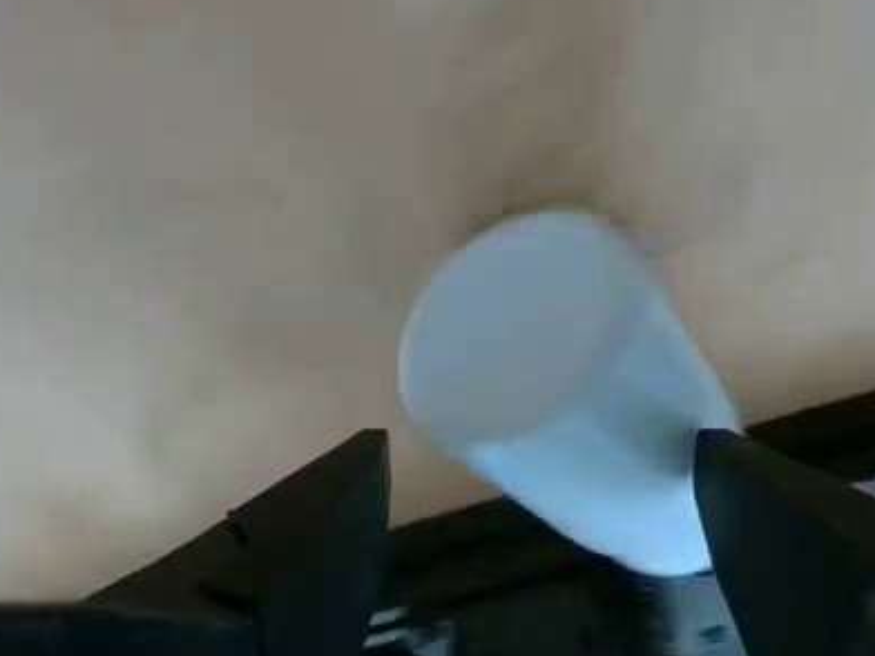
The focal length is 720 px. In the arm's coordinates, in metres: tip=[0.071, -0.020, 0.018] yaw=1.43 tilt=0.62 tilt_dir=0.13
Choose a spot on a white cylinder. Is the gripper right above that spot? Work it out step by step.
White cylinder: pixel (568, 400)
Where the gripper would land: (501, 312)
Offset right in the picture ≈ 0.003 m
Offset up in the picture ≈ 0.018 m (measured in the arm's xy plane; from this camera angle, the point appears below the landing spot)
Picture right, in the arm's axes = (cos(yaw), sin(yaw)) = (cos(1.43), sin(1.43)) = (0.140, 0.990)
Picture up, in the arm's axes = (-sin(yaw), cos(yaw)) = (-0.990, 0.140)
Move = offset right * picture right + offset up * picture up = 0.003 * (0.140, 0.990) + 0.018 * (-0.990, 0.140) = (-0.017, 0.005) m
New position = tip + move = (0.071, -0.020) + (-0.017, 0.005) = (0.054, -0.015) m
Distance to move = sqrt((-0.017)^2 + 0.005^2) = 0.018 m
Lined up (within 0.02 m)? 0.018 < 0.02, so yes
